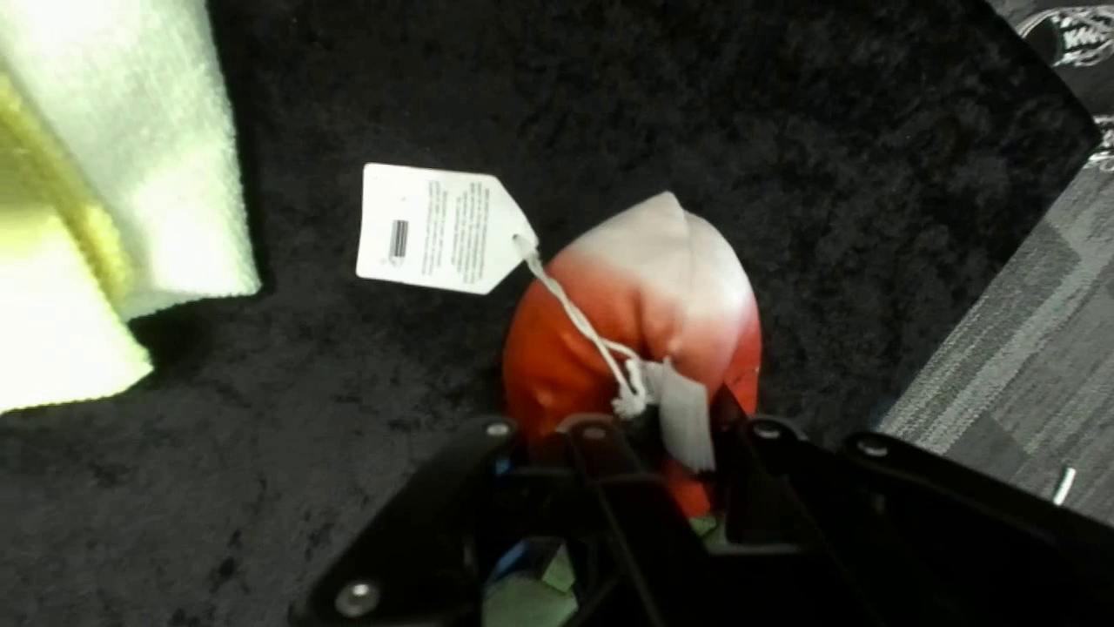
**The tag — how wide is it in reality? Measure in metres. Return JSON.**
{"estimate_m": 0.032}

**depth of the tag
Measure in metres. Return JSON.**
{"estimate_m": 0.178}

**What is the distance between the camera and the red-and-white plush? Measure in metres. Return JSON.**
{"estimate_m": 0.144}

